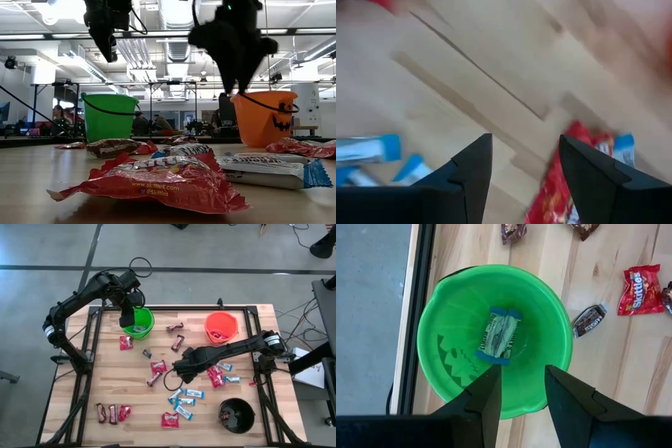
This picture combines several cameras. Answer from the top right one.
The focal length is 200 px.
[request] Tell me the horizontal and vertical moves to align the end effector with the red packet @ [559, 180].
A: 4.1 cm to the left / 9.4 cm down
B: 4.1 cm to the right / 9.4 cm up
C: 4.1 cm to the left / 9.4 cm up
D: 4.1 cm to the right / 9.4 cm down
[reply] D
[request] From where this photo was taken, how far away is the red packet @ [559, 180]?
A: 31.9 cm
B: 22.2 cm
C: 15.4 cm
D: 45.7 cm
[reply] B
